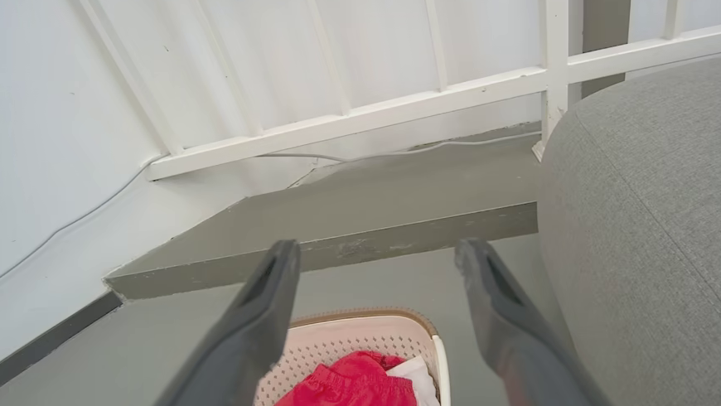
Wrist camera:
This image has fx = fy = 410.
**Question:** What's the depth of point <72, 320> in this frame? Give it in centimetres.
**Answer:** 89.2 centimetres

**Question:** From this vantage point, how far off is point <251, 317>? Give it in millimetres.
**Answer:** 81 millimetres

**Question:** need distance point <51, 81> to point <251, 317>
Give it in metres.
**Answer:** 0.913 metres

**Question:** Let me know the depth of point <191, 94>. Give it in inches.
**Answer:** 36.4 inches

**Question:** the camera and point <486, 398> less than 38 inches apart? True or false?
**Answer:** true

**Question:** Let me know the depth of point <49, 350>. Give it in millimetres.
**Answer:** 875 millimetres

